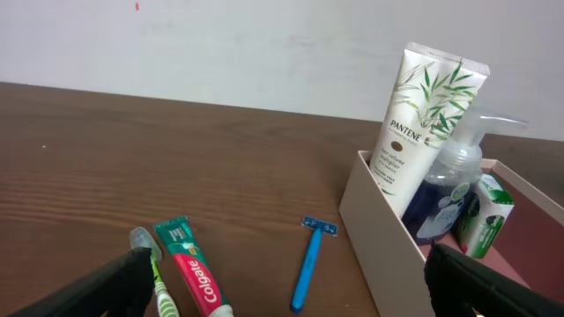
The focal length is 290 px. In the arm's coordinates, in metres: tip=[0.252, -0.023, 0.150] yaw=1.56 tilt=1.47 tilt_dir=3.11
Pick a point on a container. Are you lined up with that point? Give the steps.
Container: at (388, 238)
Where the gripper would land if it went straight down: below the image
Gap right in the image ≈ 0.107 m
Gap up in the image ≈ 0.109 m
Image right, in the arm's axes = (cos(yaw), sin(yaw)) = (cos(1.56), sin(1.56)) = (0.011, 1.000)
Image up, in the arm's axes = (-sin(yaw), cos(yaw)) = (-1.000, 0.011)
Move = gap right · image right + gap up · image up = 0.107 · (0.011, 1.000) + 0.109 · (-1.000, 0.011) = (-0.108, 0.108) m
Target = tip + move = (0.252, -0.023) + (-0.108, 0.108) = (0.144, 0.085) m
Length of the move = √((-0.108)² + 0.108²) = 0.153 m
Lined up (within 0.02 m)? 0.153 ≥ 0.02, so no
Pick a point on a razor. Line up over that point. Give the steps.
Razor: at (308, 263)
Where the gripper would land if it went straight down: below the image
Gap right in the image ≈ 0.051 m
Gap up in the image ≈ 0.122 m
Image right, in the arm's axes = (cos(yaw), sin(yaw)) = (cos(1.56), sin(1.56)) = (0.011, 1.000)
Image up, in the arm's axes = (-sin(yaw), cos(yaw)) = (-1.000, 0.011)
Move = gap right · image right + gap up · image up = 0.051 · (0.011, 1.000) + 0.122 · (-1.000, 0.011) = (-0.121, 0.052) m
Target = tip + move = (0.252, -0.023) + (-0.121, 0.052) = (0.131, 0.029) m
Length of the move = √((-0.121)² + 0.052²) = 0.132 m
Already lined up (within 0.02 m)? 0.132 ≥ 0.02, so no
